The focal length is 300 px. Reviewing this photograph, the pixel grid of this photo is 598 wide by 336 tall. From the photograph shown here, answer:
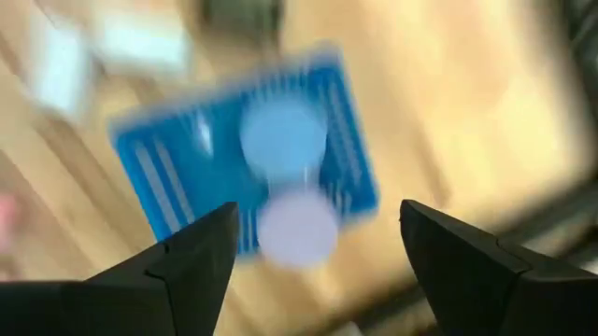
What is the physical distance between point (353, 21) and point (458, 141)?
0.464 ft

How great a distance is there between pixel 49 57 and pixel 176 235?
0.747ft

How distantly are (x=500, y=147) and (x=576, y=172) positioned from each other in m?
0.084

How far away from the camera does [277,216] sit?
0.544 ft

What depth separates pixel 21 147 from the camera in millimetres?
242

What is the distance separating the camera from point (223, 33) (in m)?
0.232

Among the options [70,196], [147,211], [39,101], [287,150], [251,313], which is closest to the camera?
[287,150]

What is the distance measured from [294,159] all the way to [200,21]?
0.155 meters

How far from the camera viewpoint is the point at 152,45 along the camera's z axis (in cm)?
22.7

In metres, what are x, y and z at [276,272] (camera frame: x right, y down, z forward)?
(-0.019, 0.098, 0.279)

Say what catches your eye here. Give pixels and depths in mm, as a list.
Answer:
- blue bin [346,140]: 213 mm

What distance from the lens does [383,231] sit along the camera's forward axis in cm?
28.3

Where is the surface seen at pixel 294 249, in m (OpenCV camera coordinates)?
(-0.001, 0.047, 0.170)

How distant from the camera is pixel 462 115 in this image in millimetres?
272

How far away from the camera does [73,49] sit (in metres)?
0.221

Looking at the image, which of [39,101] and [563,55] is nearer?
[39,101]

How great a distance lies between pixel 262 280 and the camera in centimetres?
27.9
